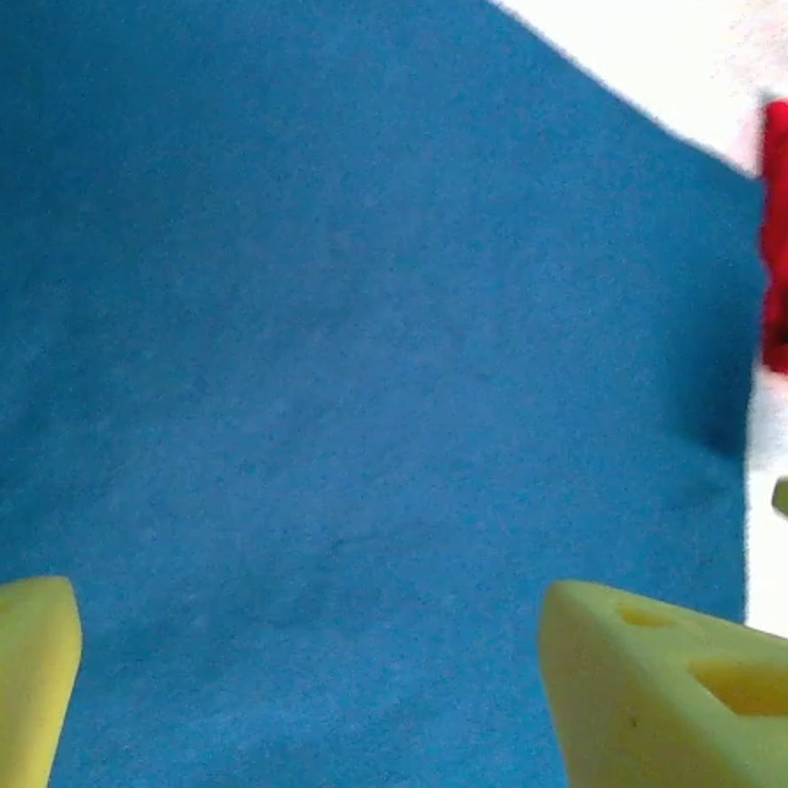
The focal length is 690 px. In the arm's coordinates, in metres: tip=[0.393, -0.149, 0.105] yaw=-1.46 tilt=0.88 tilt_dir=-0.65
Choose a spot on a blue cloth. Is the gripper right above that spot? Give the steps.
Blue cloth: pixel (224, 284)
Where the gripper would land: (70, 542)
Gap right in the picture ~ 0.041 m
Gap up in the picture ~ 0.068 m
Picture right, in the arm's axes = (cos(yaw), sin(yaw)) = (cos(-1.46), sin(-1.46)) = (0.111, -0.994)
Picture up, in the arm's axes = (-sin(yaw), cos(yaw)) = (0.994, 0.111)
Move = gap right * picture right + gap up * picture up = 0.041 * (0.111, -0.994) + 0.068 * (0.994, 0.111) = (0.072, -0.033) m
Target = tip + move = (0.393, -0.149) + (0.072, -0.033) = (0.465, -0.182) m
Distance to move = sqrt(0.072**2 + (-0.033)**2) = 0.079 m
Lined up (within 0.02 m)? 0.079 >= 0.02, so no
